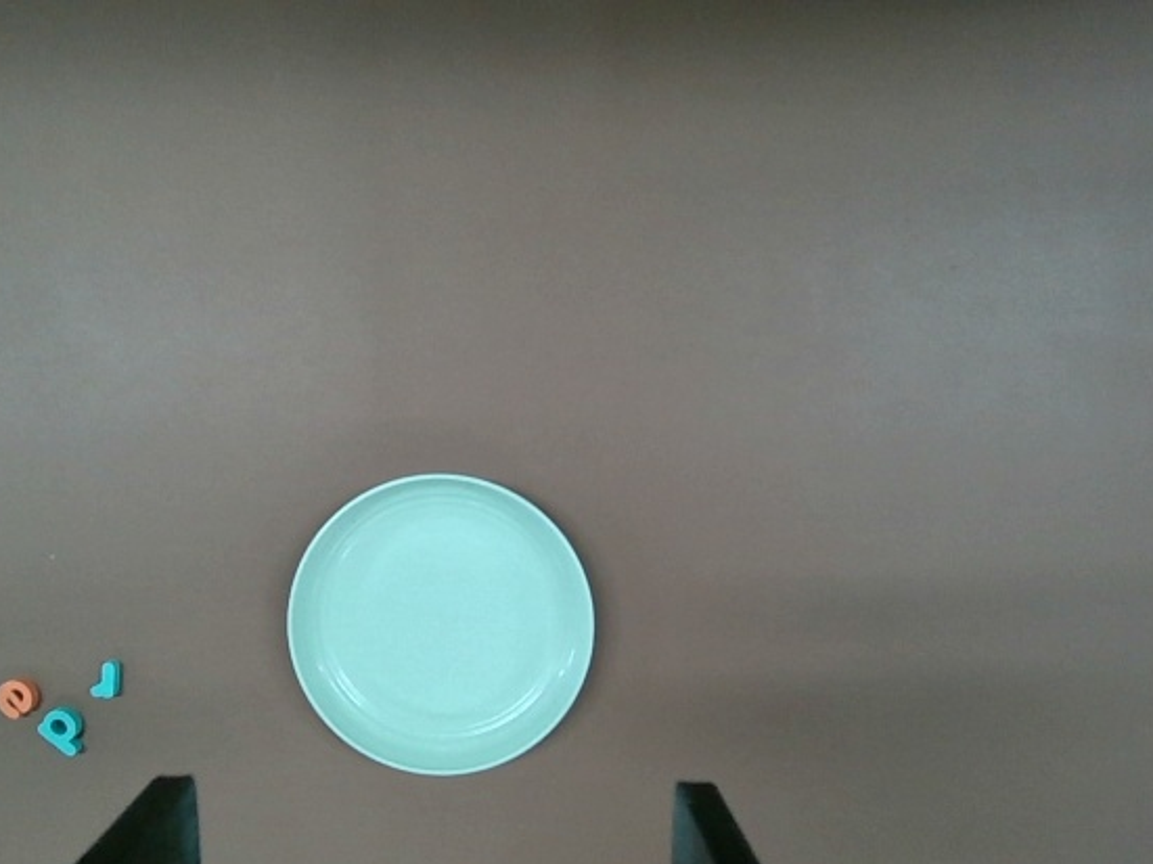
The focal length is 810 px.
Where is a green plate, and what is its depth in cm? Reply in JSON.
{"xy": [438, 607], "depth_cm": 54.3}
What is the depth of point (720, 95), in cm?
51.2
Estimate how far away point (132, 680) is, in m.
0.561
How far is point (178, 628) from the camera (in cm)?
55.6
